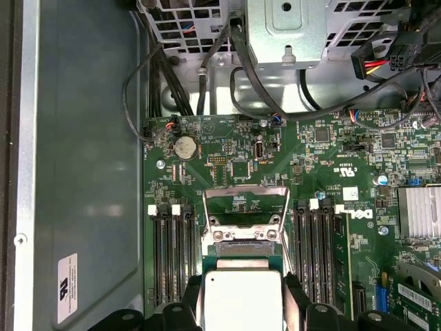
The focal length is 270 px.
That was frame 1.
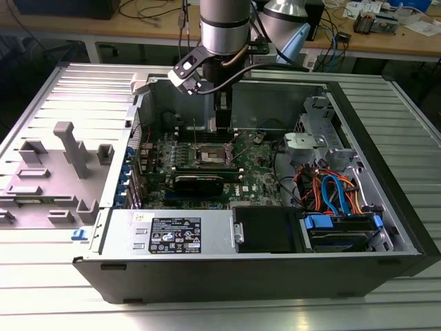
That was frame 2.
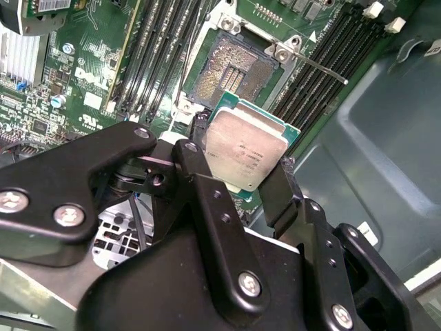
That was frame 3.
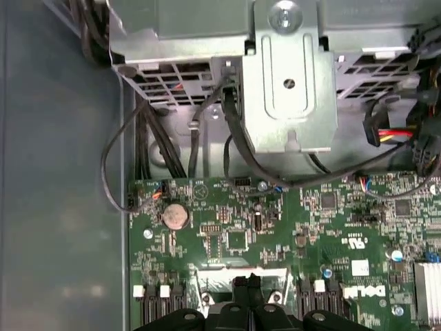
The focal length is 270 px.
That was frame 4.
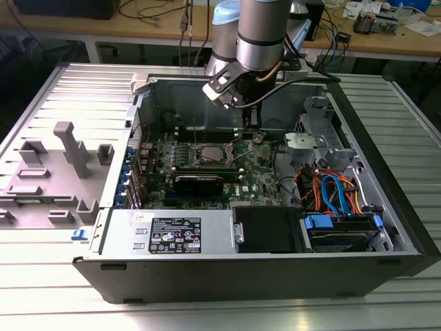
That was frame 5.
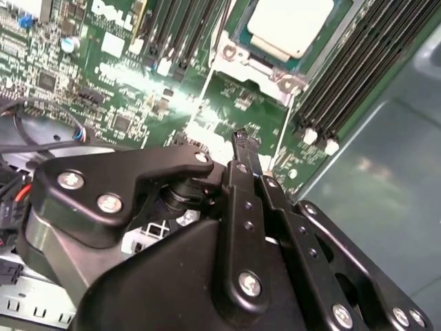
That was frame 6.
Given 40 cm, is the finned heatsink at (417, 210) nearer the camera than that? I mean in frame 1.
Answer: yes
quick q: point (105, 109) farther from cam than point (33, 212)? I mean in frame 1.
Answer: yes
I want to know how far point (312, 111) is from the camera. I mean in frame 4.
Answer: It's 14.0 cm away.
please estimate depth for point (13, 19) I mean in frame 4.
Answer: Its depth is about 11.8 cm.
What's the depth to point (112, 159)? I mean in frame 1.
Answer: Estimated at 19.4 cm.
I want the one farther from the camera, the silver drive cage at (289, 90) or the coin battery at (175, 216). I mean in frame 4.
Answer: The coin battery is further.
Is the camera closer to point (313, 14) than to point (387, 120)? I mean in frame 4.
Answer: yes
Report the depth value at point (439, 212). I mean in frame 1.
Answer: Close to 22.6 cm.
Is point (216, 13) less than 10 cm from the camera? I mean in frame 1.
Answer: no
